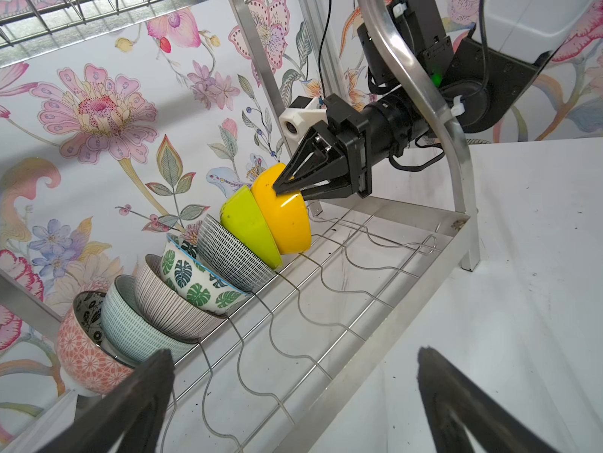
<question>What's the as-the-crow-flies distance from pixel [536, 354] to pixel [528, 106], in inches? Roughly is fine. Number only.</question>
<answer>17</answer>
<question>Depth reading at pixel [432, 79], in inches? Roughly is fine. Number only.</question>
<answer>9</answer>
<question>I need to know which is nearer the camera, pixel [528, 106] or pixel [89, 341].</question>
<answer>pixel [89, 341]</answer>
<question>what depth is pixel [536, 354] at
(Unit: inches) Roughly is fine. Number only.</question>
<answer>8</answer>
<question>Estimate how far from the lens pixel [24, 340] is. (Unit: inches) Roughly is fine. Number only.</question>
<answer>14</answer>
